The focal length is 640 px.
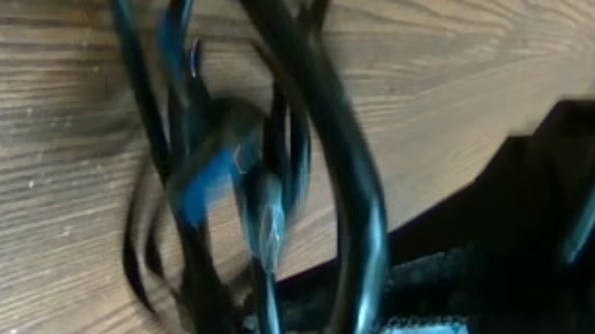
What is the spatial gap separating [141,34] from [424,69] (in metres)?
0.21

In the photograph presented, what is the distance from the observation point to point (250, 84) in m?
0.22

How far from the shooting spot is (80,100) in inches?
6.74

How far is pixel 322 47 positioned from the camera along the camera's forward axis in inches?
9.90

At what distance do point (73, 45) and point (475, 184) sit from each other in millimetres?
104

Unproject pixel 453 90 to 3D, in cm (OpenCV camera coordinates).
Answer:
(10.3, -5.0, 41.6)

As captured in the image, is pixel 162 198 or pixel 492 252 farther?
pixel 162 198

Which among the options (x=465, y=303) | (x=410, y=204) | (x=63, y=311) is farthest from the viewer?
(x=410, y=204)

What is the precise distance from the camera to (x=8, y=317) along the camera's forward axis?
0.670 feet

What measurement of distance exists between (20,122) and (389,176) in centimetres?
29.4

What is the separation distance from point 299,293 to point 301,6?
11.5cm

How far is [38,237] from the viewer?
0.629ft

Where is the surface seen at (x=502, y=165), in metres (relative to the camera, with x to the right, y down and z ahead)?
(0.051, 0.000, 0.156)

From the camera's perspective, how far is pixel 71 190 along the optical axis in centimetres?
19.1

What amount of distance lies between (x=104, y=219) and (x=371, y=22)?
136 mm

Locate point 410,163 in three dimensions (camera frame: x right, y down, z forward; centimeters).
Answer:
(8.0, -0.3, 44.4)

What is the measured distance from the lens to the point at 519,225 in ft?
0.47

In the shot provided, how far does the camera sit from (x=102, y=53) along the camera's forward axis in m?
0.17

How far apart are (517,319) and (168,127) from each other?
11.4cm

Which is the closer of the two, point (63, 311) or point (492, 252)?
point (492, 252)

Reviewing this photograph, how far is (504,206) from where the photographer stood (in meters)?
0.15

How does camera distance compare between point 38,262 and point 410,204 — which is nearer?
point 38,262

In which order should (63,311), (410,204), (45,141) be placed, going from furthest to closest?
(410,204), (63,311), (45,141)
